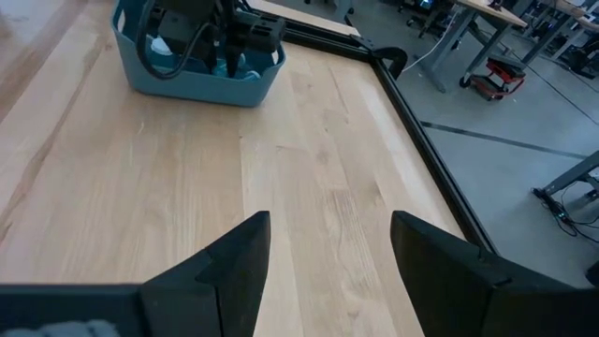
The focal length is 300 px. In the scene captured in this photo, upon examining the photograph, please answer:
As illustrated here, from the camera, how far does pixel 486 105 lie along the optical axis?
10.331ft

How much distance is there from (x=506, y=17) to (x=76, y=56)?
3115 mm

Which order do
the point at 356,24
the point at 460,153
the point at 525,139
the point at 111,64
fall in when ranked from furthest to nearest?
the point at 356,24
the point at 525,139
the point at 460,153
the point at 111,64

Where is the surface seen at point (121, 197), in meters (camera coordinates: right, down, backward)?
(-0.169, 0.025, -0.283)

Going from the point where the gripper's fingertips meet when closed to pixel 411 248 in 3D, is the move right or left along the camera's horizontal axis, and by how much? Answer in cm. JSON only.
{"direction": "right", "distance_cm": 2.2}

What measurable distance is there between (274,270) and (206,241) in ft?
0.228

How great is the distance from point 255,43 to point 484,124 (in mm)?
3036

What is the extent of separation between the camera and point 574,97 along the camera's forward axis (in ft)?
13.570

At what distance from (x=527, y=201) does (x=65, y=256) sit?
105.04 inches

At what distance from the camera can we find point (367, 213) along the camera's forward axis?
37.5 centimetres

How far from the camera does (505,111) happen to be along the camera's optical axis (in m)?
3.216

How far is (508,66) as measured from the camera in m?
3.244

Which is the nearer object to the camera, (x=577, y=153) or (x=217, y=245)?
(x=217, y=245)

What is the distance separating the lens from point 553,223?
6.854ft

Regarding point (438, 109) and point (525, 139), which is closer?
point (438, 109)

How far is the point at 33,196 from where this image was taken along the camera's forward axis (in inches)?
10.14

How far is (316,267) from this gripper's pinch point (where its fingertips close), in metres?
0.210

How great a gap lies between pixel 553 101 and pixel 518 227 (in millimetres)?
3170

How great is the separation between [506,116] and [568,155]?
0.678 meters

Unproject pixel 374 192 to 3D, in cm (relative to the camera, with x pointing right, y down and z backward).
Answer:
(9.9, 3.0, -40.6)

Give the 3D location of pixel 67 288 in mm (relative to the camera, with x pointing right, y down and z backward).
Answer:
(-27, 14, -35)

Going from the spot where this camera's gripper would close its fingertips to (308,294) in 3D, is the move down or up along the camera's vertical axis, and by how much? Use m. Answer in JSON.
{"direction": "down", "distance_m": 0.098}

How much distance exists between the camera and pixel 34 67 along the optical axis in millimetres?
350

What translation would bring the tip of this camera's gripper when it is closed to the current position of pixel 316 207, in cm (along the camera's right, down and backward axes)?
(0.8, 2.5, -24.6)

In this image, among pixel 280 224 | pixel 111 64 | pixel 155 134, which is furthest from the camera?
pixel 111 64

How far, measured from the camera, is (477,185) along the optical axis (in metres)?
2.090
